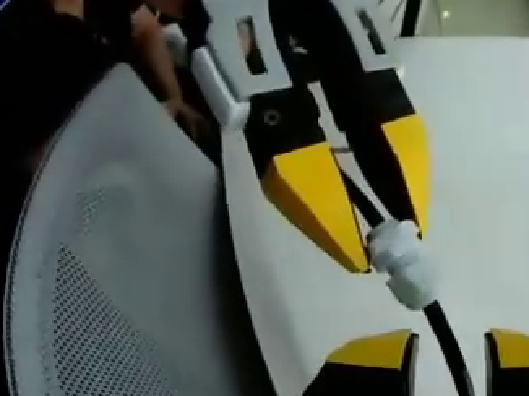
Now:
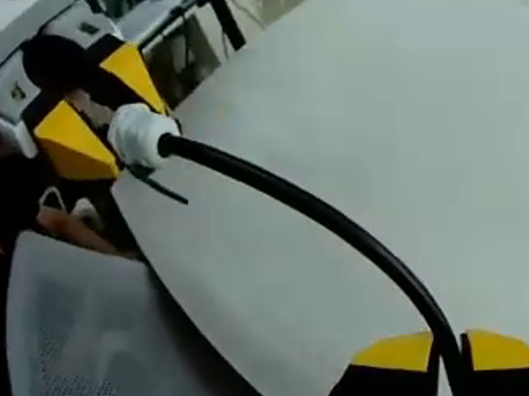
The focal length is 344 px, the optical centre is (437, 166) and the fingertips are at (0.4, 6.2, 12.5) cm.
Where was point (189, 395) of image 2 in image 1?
[208, 359]
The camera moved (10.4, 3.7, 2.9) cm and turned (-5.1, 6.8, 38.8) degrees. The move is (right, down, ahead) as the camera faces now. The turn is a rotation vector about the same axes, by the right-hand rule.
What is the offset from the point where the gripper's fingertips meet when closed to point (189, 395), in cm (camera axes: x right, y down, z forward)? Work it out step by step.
Same point in image 1: (208, 359)
Lens distortion: too large to triangulate
Depth ≈ 16.6 cm
Right of the camera ≈ -19.0 cm
Down from the camera ≈ 17.6 cm
Offset = (right, down, depth) - fingertips = (-19.0, 17.6, 16.6) - (0.4, 6.2, 12.5) = (-19.4, 11.4, 4.1) cm
If I closed now, would that point be between the fingertips? no
